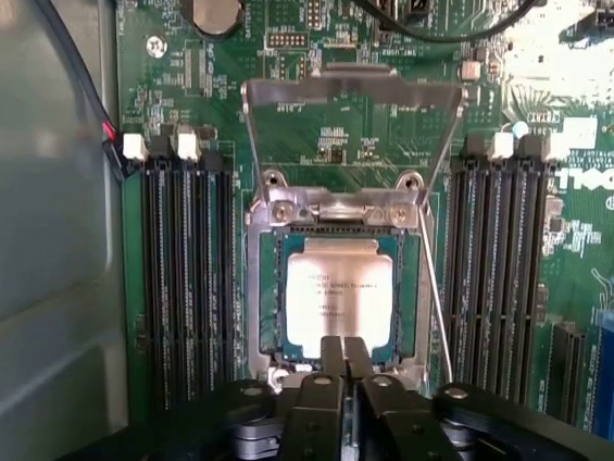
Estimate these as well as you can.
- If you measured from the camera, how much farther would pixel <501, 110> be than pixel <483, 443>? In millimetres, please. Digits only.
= 75
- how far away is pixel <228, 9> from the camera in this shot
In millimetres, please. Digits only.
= 165
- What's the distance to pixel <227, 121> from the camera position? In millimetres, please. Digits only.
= 175
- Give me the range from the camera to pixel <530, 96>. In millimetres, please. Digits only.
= 169
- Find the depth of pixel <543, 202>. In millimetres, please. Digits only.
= 170
